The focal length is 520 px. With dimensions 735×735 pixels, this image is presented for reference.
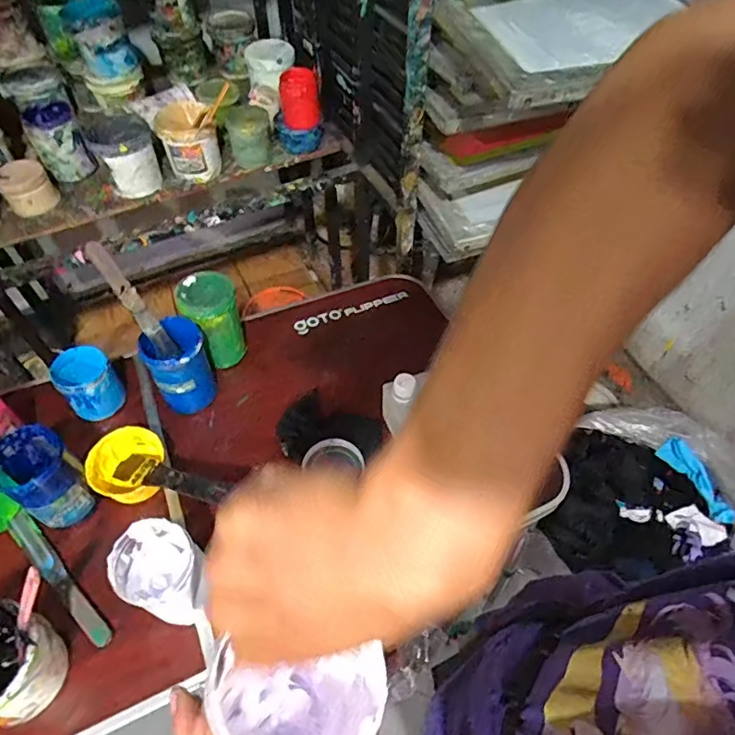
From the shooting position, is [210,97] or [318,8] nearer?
[318,8]

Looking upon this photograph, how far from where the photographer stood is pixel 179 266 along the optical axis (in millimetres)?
1949

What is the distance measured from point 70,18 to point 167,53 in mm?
307

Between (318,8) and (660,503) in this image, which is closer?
(318,8)

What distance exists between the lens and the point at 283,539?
0.193 m

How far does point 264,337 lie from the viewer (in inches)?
40.66

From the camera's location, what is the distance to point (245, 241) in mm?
1942

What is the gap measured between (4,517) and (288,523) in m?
0.811

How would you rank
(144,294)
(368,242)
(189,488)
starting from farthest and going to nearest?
(144,294), (368,242), (189,488)

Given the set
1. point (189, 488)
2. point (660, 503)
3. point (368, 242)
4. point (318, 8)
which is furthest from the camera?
point (368, 242)

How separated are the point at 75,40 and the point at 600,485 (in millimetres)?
1510

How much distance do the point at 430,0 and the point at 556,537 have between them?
1.052 meters

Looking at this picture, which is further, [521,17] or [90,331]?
[90,331]

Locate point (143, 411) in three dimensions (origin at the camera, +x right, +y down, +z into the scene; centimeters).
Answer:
(-39.5, 7.7, 92.3)

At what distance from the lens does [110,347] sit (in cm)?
190.1

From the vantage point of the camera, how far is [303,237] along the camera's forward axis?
6.380 feet

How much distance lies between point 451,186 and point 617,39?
1.094 feet

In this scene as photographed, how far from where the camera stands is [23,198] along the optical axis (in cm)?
107.0

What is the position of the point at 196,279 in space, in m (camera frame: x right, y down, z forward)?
(-0.293, -0.151, 0.894)

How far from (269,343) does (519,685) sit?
0.763 metres

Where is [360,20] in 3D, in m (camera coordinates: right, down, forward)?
(-0.013, -0.648, 0.978)

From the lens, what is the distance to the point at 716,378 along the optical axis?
5.249ft

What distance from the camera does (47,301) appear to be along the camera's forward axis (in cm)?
174.4
